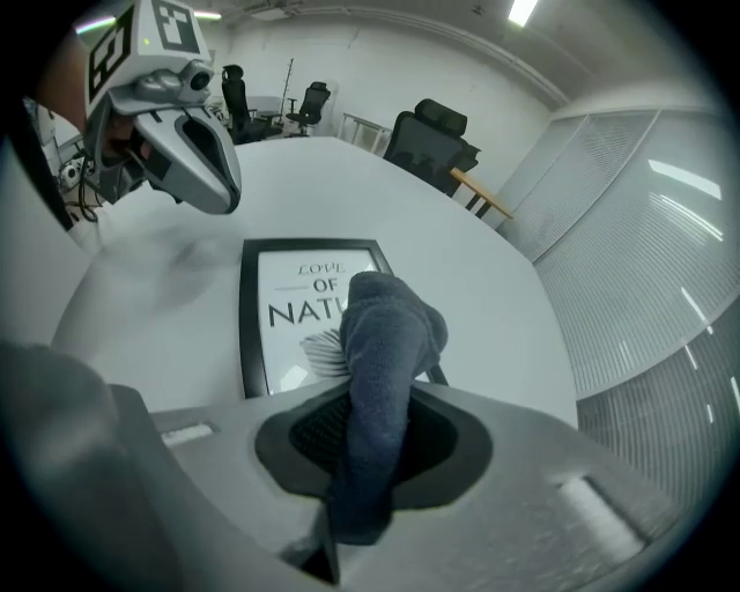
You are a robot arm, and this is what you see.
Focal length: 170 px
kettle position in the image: No kettle visible.
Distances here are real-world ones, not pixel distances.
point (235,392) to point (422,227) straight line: 37cm.
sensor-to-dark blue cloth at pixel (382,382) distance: 8cm.
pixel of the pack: Pack not visible.
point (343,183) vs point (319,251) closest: Point (319,251).
